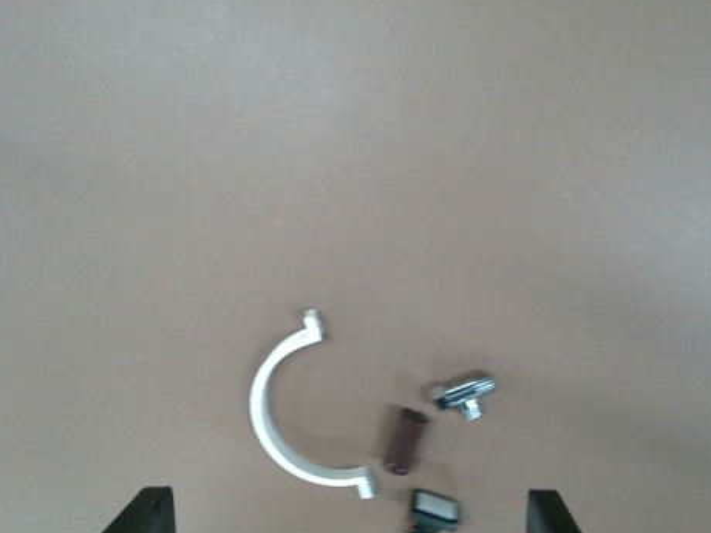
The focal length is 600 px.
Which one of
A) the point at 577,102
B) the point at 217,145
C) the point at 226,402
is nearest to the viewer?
the point at 577,102

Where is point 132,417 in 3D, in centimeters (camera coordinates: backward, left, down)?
(-62.7, 23.2, 15.8)

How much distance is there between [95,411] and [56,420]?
4.5 cm

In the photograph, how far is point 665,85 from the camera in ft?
1.701

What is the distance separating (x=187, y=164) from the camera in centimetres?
57.7

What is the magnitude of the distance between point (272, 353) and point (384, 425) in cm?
13.4

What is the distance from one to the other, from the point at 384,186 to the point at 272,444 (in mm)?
278

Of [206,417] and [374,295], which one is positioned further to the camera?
[206,417]

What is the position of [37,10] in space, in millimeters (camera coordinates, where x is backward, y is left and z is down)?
(-569, 288, -232)

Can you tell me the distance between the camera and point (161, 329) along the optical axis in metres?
0.607

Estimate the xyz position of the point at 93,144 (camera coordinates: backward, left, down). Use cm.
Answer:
(-58.3, 24.7, -11.5)

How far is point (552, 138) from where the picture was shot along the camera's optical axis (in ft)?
1.760

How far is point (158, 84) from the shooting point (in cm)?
56.7

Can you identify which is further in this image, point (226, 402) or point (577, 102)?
point (226, 402)

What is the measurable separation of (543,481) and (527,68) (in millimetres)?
401

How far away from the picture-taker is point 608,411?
57.2 cm

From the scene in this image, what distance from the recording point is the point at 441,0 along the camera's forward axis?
1.734 ft

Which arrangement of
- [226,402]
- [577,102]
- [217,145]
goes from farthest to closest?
[226,402], [217,145], [577,102]

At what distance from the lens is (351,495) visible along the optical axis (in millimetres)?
615

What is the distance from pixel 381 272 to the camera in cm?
57.3

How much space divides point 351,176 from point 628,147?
25.2 centimetres

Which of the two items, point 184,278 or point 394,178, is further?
point 184,278

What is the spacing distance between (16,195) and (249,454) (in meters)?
0.344
